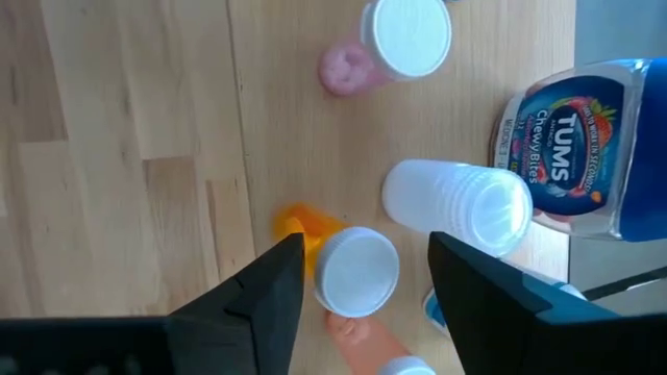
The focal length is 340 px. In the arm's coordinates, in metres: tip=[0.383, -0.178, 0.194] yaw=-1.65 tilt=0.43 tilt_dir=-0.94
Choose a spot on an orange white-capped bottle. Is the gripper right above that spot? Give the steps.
Orange white-capped bottle: pixel (357, 271)
Spot straight below the gripper: (373, 245)
Error right in the image: about -0.008 m
Error up in the image: about -0.007 m
Image right, in the arm's axes = (cos(yaw), sin(yaw)) = (cos(-1.65), sin(-1.65)) = (-0.079, -0.997)
Image up, in the arm's axes = (-sin(yaw), cos(yaw)) = (0.997, -0.079)
Move = error right * image right + error up * image up = -0.008 * (-0.079, -0.997) + (-0.007) * (0.997, -0.079) = (-0.006, 0.009) m
Target = tip + move = (0.383, -0.178) + (-0.006, 0.009) = (0.377, -0.169) m
Length of the move = sqrt((-0.006)^2 + 0.009^2) = 0.011 m
Lined up (within 0.02 m)? 0.011 < 0.02, so yes
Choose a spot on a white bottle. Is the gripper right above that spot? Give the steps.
White bottle: pixel (459, 202)
Spot straight below the gripper: (373, 245)
Error right in the image: about 0.032 m
Error up in the image: about 0.013 m
Image right, in the arm's axes = (cos(yaw), sin(yaw)) = (cos(-1.65), sin(-1.65)) = (-0.079, -0.997)
Image up, in the arm's axes = (-sin(yaw), cos(yaw)) = (0.997, -0.079)
Move = error right * image right + error up * image up = 0.032 * (-0.079, -0.997) + 0.013 * (0.997, -0.079) = (0.010, -0.033) m
Target = tip + move = (0.383, -0.178) + (0.010, -0.033) = (0.393, -0.211) m
Length of the move = sqrt(0.010^2 + (-0.033)^2) = 0.034 m
Lined up (within 0.02 m)? 0.034 >= 0.02, so no
